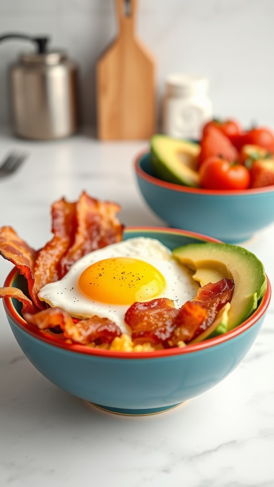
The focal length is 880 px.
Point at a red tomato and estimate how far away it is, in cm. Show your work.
Location: (223, 175)
Endpoints: (199, 170), (249, 179)
Apparent size = sqrt((249 - 199)^2 + (179 - 170)^2) = 51 px
Actual size: about 5.0 cm
Distance from the camera = focal length * actual size / apparent size = 880 * 5.0 / 51 = 86.3 cm
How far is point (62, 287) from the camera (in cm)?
69.1
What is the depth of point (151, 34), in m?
1.177
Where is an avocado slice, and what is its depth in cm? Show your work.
Location: (228, 268)
Endpoints: (189, 244), (259, 299)
Apparent size = sqrt((259 - 189)^2 + (299 - 244)^2) = 89 px
Actual size: about 7.0 cm
Distance from the camera = focal length * actual size / apparent size = 880 * 7.0 / 89 = 69.2 cm
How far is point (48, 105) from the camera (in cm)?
114.8
